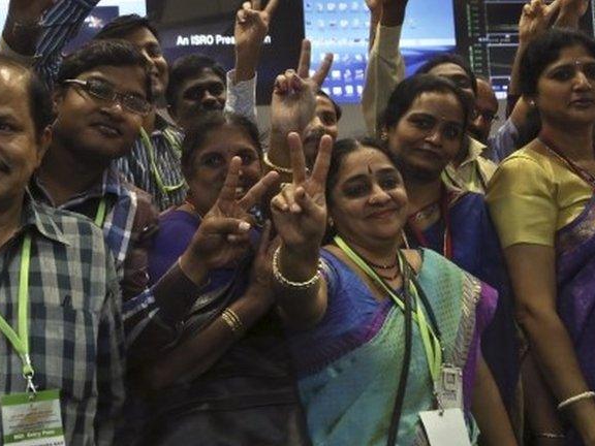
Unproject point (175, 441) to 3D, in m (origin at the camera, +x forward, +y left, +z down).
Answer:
(2.04, 0.23, 0.42)

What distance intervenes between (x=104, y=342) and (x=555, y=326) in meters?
1.06

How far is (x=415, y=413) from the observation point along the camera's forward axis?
2096mm

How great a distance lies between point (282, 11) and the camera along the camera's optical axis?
505 cm

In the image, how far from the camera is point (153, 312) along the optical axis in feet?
6.70

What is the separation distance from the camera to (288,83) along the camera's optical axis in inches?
96.7

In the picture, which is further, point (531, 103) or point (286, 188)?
point (531, 103)

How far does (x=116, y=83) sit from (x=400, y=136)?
717mm

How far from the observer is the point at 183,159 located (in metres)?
2.43

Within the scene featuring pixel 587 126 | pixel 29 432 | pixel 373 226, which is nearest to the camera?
pixel 29 432

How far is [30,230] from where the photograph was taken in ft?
6.44

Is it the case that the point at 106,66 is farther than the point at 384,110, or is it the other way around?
the point at 384,110

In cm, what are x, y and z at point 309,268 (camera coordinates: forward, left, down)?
(199, -2, 8)

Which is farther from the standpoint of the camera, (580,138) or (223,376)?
(580,138)

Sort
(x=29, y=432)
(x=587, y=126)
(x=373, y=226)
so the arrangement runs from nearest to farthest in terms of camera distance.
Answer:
(x=29, y=432)
(x=373, y=226)
(x=587, y=126)

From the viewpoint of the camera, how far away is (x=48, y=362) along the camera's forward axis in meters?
1.86

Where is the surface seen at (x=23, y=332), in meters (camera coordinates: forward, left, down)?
(1.84, 0.47, 0.19)

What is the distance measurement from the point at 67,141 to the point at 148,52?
85 centimetres

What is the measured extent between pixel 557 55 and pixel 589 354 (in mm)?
755

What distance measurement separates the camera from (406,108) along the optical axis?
269cm

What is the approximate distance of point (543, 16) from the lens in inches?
122

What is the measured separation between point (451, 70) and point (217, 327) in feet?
4.66

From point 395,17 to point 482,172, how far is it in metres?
0.50
